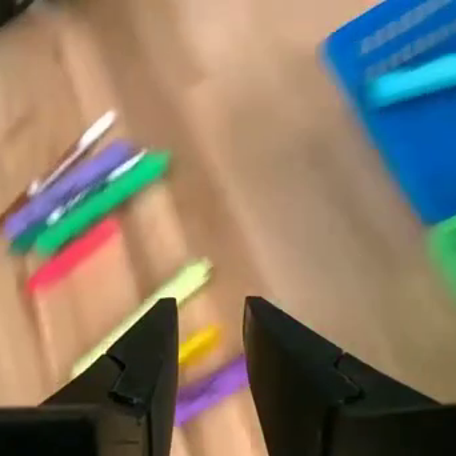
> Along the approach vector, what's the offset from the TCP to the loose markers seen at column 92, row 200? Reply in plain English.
21.6 centimetres.
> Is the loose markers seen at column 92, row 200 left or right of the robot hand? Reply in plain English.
Going by the photo, left.
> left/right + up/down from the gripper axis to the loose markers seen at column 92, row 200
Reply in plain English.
You'd move 7.0 centimetres left and 2.9 centimetres down.
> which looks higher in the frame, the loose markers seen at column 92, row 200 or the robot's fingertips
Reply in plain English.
The loose markers seen at column 92, row 200 is higher in the frame.
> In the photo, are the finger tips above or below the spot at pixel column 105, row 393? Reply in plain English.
The finger tips appear above the spot at pixel column 105, row 393 in the photo.
